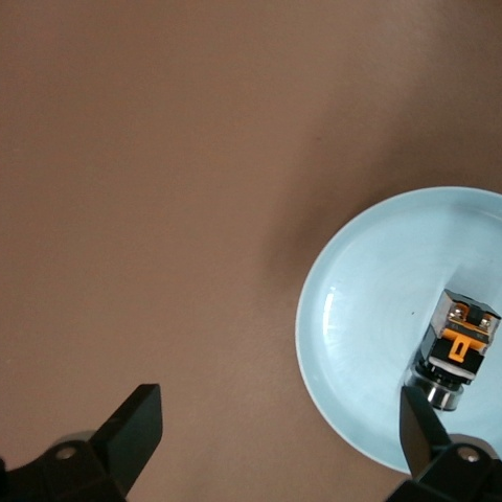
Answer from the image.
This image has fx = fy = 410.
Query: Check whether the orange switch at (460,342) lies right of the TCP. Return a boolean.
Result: true
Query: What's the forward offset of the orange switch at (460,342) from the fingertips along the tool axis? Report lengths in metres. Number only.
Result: 0.067
